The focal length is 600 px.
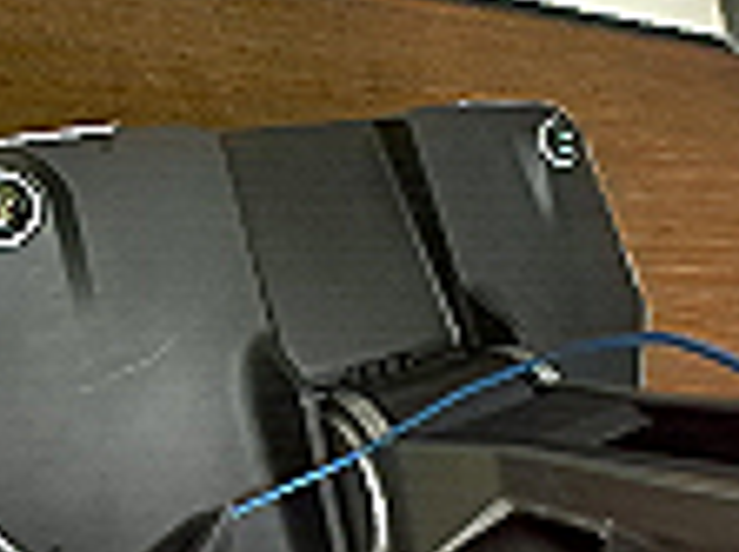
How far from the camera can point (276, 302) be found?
50.4 cm

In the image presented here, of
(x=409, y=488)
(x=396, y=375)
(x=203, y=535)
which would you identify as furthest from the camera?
(x=396, y=375)

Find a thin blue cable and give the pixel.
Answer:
[702,355]

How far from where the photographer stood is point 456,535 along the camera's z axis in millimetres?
343

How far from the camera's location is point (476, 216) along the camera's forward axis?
0.593 metres

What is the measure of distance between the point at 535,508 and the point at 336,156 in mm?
385

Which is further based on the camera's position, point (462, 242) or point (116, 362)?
point (462, 242)

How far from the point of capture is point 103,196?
432 mm

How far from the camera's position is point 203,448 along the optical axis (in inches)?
16.53

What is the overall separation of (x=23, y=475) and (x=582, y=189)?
0.589 meters

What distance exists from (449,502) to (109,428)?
0.229 metres

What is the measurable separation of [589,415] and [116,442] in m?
0.303

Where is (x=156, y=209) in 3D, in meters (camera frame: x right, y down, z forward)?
(-0.163, -0.051, 0.450)

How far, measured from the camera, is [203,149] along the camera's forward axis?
0.481 metres

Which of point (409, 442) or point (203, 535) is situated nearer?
point (203, 535)

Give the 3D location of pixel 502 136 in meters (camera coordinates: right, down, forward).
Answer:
(0.135, -0.144, 0.636)

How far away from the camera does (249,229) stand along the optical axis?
1.699 feet

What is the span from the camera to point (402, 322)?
554 millimetres
